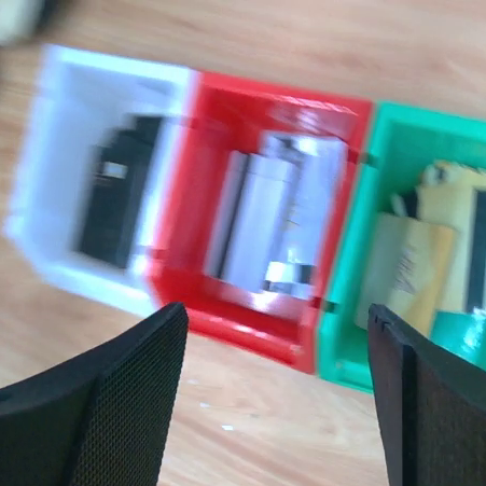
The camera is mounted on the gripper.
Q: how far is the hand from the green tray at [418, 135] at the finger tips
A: Something like 0.180 meters.
